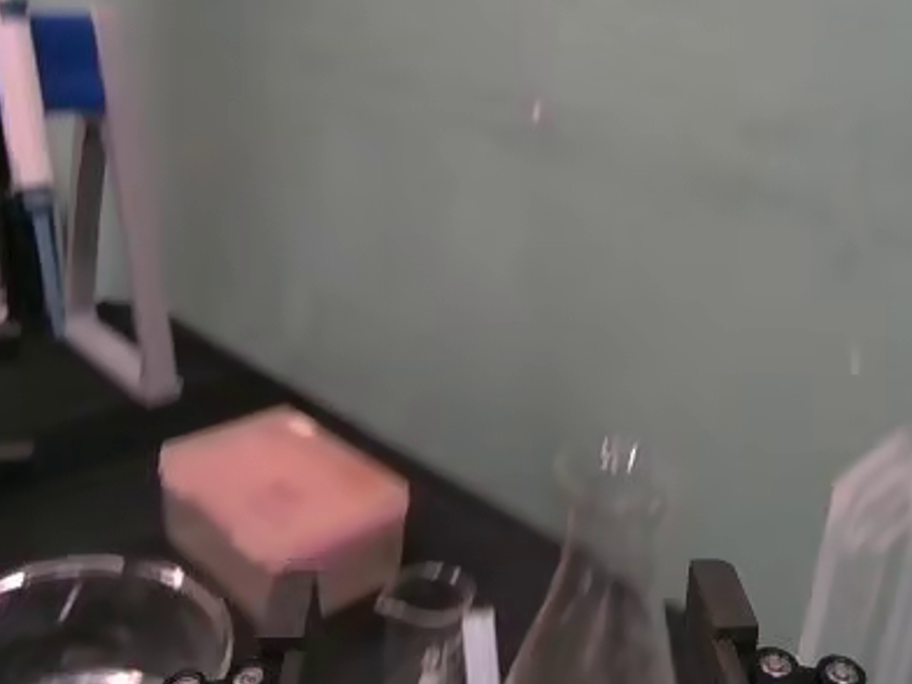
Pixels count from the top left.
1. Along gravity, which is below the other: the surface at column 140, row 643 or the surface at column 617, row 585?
It's the surface at column 140, row 643.
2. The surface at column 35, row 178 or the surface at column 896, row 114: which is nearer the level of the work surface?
The surface at column 35, row 178 is lower.
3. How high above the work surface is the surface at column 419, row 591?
Its height is 4.3 cm.
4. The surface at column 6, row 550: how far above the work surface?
It's 0.0 cm up.
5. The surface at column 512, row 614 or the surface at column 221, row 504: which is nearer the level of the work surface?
It's the surface at column 512, row 614.
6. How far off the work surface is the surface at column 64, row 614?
It's 10.4 cm up.
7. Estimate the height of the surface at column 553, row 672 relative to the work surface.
Its height is 7.8 cm.
